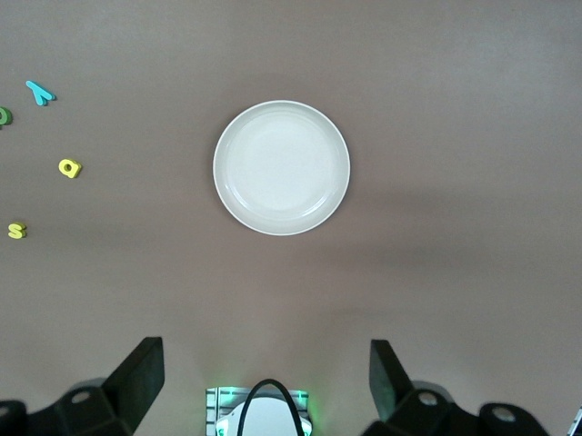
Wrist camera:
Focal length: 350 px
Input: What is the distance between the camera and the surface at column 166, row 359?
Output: 25.3 inches
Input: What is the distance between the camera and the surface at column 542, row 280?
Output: 24.2 inches
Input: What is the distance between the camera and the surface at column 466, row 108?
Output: 20.3 inches
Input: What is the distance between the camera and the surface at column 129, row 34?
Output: 18.3 inches
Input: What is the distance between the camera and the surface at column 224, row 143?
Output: 19.6 inches
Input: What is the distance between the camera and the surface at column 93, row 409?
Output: 4.0 inches
